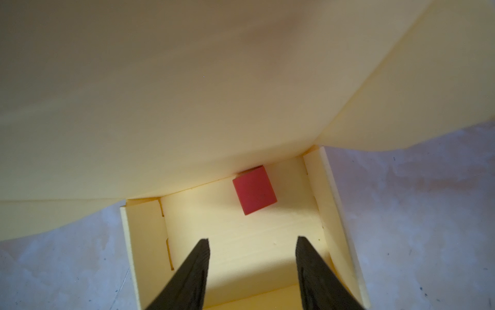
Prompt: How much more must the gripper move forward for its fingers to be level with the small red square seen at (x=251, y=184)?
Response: 5.8 centimetres

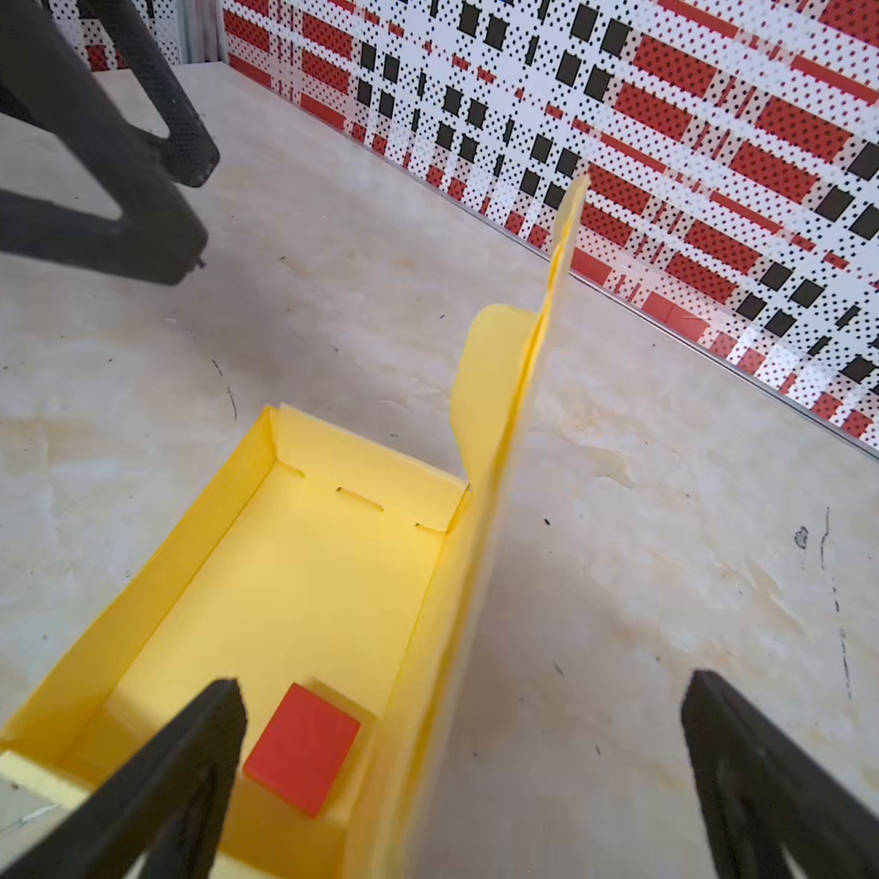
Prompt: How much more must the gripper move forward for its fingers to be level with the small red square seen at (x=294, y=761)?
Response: 4.5 centimetres

